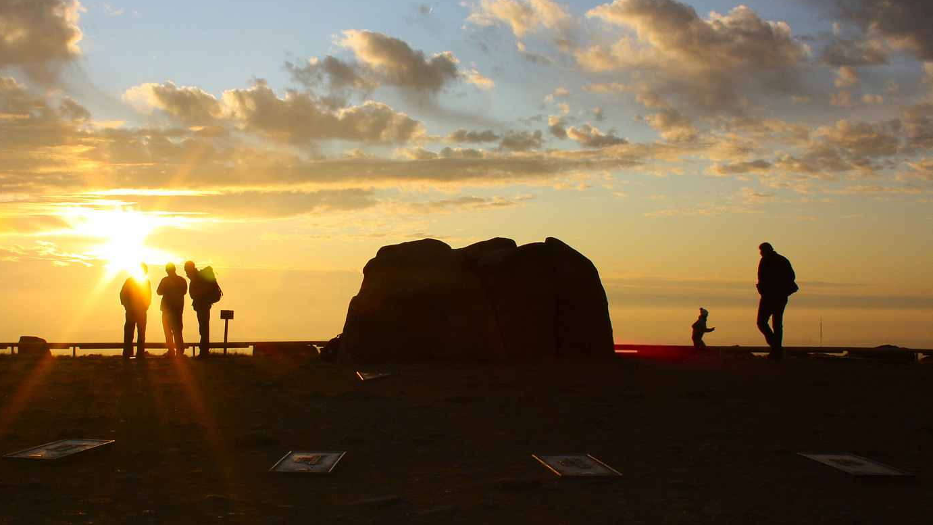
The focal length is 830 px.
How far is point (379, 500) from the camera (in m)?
5.234
